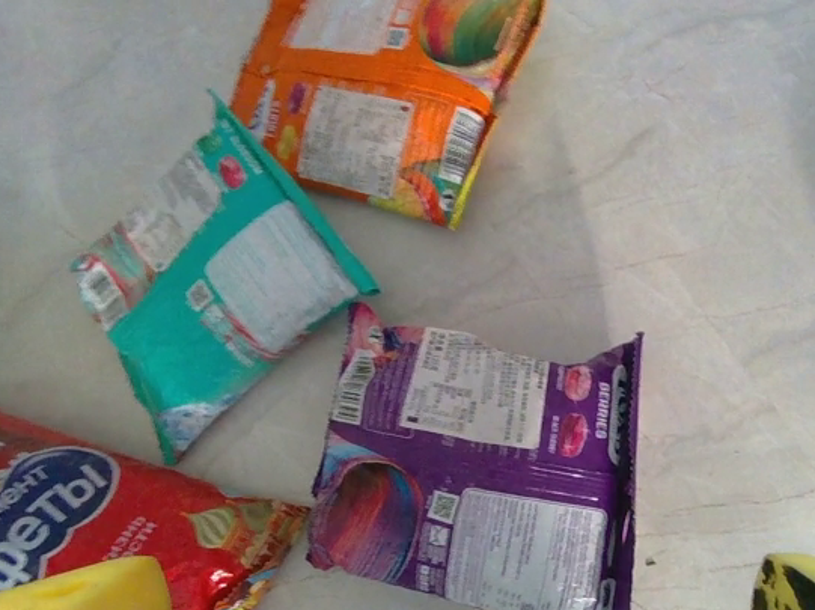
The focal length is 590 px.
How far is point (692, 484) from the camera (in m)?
0.263
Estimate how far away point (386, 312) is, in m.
0.312
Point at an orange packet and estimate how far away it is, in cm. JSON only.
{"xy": [371, 97], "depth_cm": 30.3}
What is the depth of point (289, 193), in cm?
28.7
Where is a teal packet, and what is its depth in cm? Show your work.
Position in the image: (217, 274)
Edges: (134, 207), (270, 368)
Size in pixels = sqrt((270 - 134)^2 + (368 - 207)^2) = 211 px
Actual size ≈ 11.3 cm
Distance = focal length * actual size / size in pixels = 590 * 11.3 / 211 = 31.6 cm
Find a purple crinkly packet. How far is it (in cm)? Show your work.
Position in the image: (475, 485)
Edges: (320, 470), (633, 504)
Size in pixels = sqrt((633 - 320)^2 + (504 - 470)^2) = 315 px
Actual size ≈ 14.0 cm
Distance = focal length * actual size / size in pixels = 590 * 14.0 / 315 = 26.2 cm
